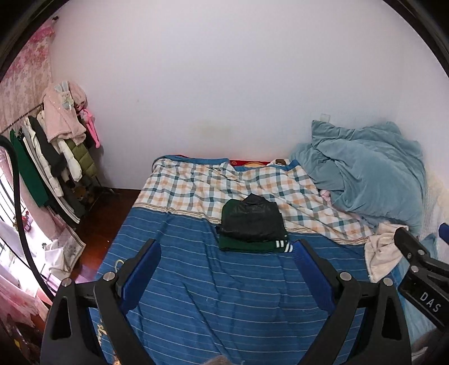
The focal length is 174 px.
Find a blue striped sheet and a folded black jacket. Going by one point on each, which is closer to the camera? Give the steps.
Blue striped sheet: pixel (224, 294), depth: about 62.3 cm
Folded black jacket: pixel (251, 221), depth: about 79.7 cm
Depths: 62.3 < 79.7
Closer to the camera: blue striped sheet
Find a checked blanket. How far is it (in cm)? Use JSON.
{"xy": [224, 182], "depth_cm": 114.9}
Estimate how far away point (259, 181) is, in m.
1.150
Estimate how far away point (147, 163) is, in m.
1.451
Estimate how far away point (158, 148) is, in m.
1.346
